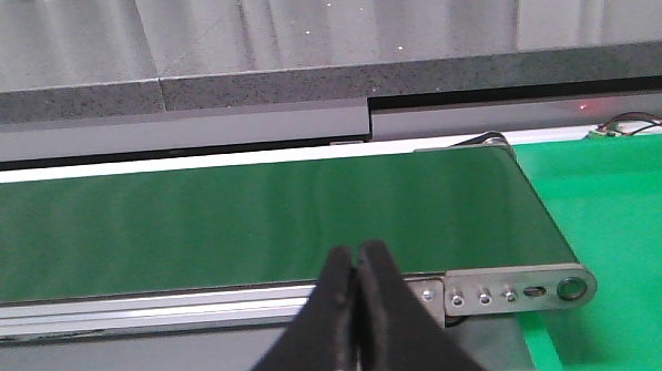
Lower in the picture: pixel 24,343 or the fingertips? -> pixel 24,343
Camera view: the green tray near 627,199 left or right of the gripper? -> right
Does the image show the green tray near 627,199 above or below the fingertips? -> above
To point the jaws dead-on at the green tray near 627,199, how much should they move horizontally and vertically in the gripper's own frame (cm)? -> right by 22.8 centimeters, down by 14.3 centimeters
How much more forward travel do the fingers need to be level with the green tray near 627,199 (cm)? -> 32.3 centimeters
